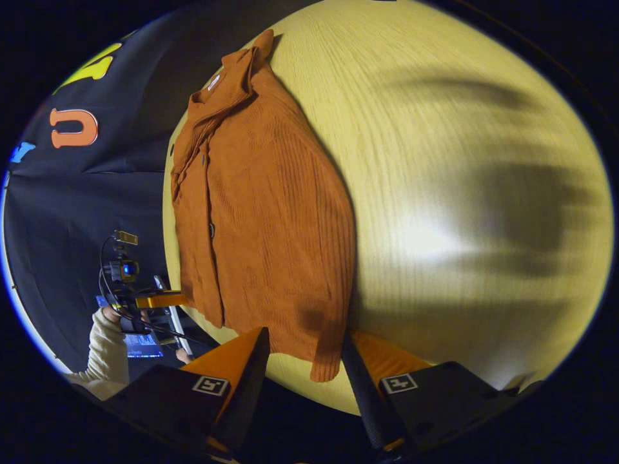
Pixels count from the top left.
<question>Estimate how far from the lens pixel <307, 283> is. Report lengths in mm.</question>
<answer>Roughly 151 mm from the viewpoint.</answer>
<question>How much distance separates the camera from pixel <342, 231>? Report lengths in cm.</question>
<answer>It's roughly 13.0 cm from the lens.</answer>
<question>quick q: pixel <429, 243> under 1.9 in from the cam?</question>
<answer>no</answer>
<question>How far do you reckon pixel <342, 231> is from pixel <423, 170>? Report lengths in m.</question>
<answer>About 0.066 m.</answer>
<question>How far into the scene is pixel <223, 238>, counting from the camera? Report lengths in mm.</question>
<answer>Estimated at 245 mm.</answer>
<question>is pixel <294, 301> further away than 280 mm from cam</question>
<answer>no</answer>
